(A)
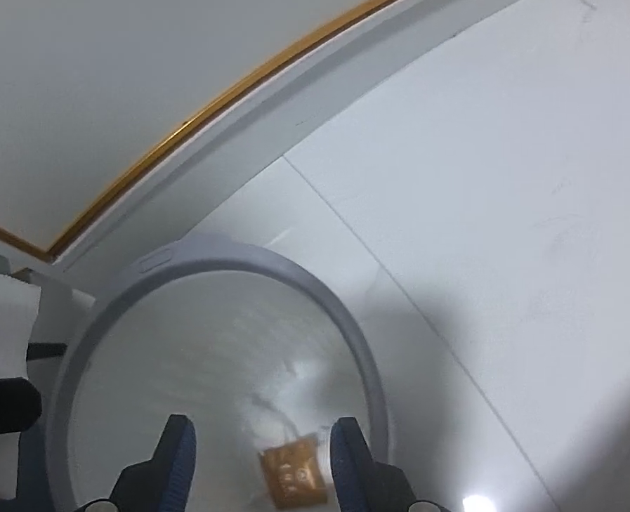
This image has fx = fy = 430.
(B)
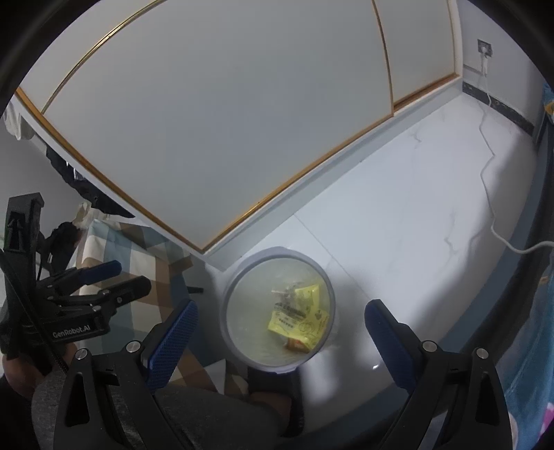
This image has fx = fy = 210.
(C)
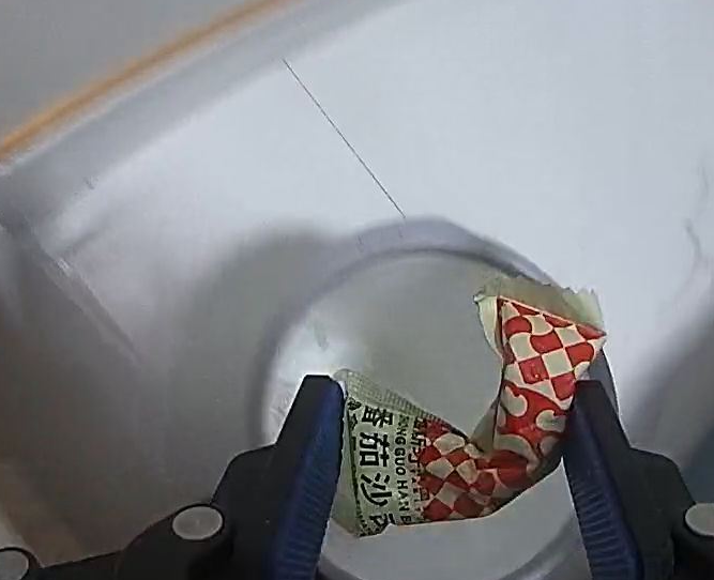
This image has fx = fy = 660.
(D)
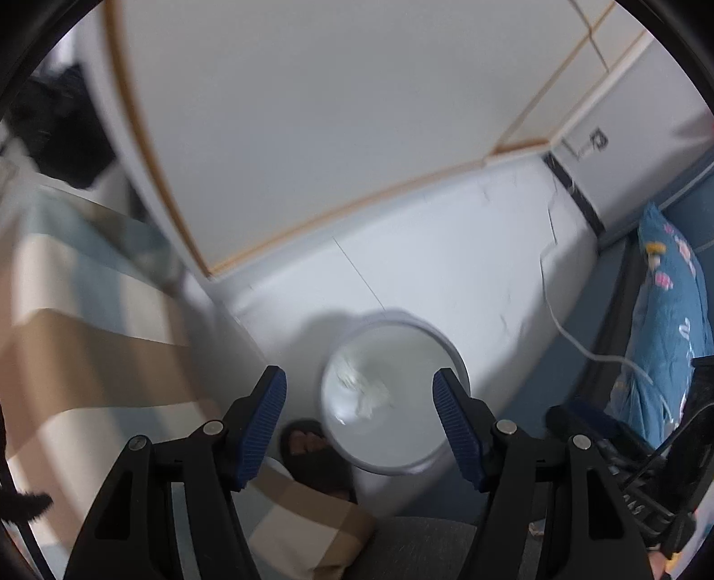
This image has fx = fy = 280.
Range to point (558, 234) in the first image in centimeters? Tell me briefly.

Depth: 38.2cm.

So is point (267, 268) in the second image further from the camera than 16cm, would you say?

Yes

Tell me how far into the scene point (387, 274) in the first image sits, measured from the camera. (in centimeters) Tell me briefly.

Depth: 41.8cm.

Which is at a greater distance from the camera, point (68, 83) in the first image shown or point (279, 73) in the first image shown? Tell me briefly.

Point (279, 73) in the first image shown is further.

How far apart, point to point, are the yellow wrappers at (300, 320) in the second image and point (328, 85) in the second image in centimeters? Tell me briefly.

Best guess: 55.4cm.

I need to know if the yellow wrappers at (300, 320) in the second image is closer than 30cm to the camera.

No

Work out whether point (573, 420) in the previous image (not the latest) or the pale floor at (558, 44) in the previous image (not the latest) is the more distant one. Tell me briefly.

The pale floor at (558, 44) in the previous image (not the latest) is deeper.

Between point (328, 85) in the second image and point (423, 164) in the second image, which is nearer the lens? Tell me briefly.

Point (328, 85) in the second image is closest.

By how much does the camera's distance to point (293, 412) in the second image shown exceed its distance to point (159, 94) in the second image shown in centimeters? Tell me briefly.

About 12.2cm.

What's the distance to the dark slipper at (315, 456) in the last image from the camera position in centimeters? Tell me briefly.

The camera is 39.2cm from the dark slipper at (315, 456) in the last image.

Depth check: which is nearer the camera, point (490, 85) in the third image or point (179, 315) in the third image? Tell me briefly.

Point (179, 315) in the third image is closer to the camera.

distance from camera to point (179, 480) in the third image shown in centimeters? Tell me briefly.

Depth: 49.2cm.

